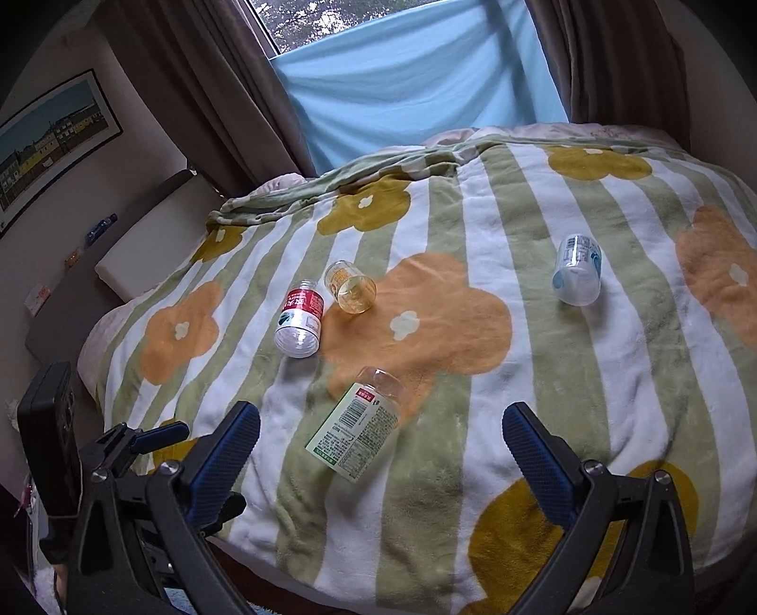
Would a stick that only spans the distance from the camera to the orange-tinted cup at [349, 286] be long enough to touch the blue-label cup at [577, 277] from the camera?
yes
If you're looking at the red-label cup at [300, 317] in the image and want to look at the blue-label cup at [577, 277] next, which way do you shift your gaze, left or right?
right
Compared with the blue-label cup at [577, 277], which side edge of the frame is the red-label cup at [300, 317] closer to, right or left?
left
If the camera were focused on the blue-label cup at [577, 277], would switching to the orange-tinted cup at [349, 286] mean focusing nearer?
no
